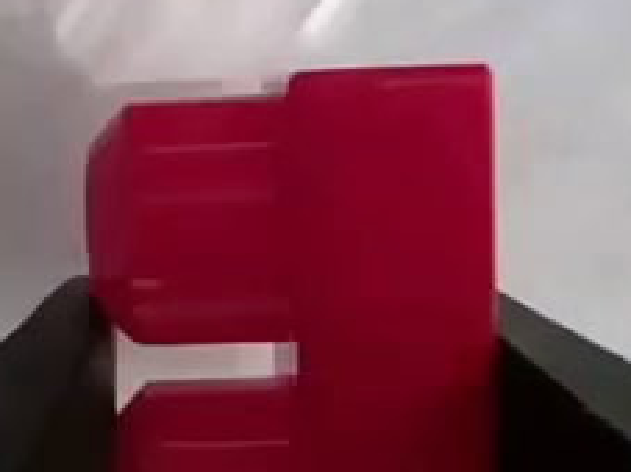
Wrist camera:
Pixel [443, 448] — depth?
approx. 8.8 centimetres
Compare pixel [404, 226] with pixel [109, 15]: which one is closer to the camera?
pixel [404, 226]
Range to the red block at [304, 329]?
approx. 8.6 centimetres
Tell me which of pixel [507, 331] and pixel [510, 51] sits nearer to the lens.
pixel [507, 331]
Which of the two, pixel [154, 87] or pixel [457, 137], is further from the camera?
pixel [154, 87]
In three-dimensional space, how far apart are pixel [443, 448] and the red block at [304, 329]?
approx. 1.7 centimetres
